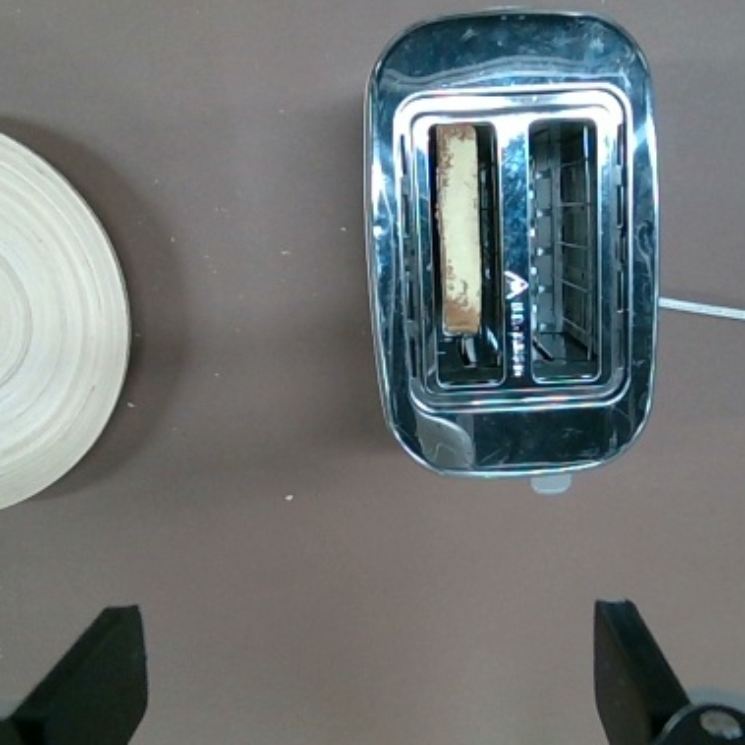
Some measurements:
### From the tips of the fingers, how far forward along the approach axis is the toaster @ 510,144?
24.6 cm

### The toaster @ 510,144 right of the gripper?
yep

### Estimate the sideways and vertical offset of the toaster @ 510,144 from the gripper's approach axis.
5.9 cm to the right, 13.3 cm up

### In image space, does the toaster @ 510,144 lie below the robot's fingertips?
nope

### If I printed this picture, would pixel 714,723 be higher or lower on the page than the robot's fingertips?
lower

